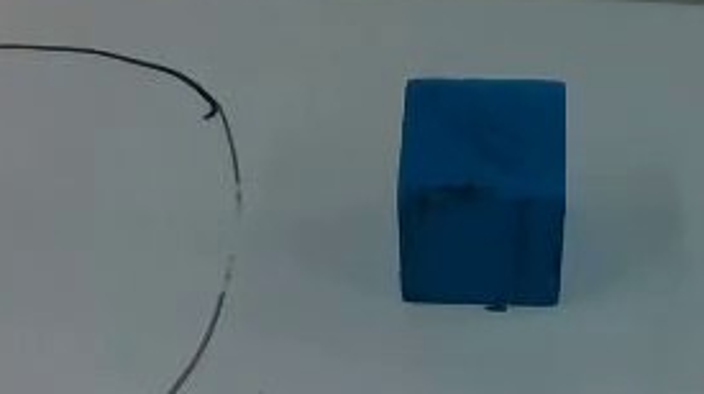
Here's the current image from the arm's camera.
The breadth of the blue cube @ (485, 141) is about 4.8 cm.
Judging from the image, the blue cube @ (485, 141) is about 6.8 cm long.
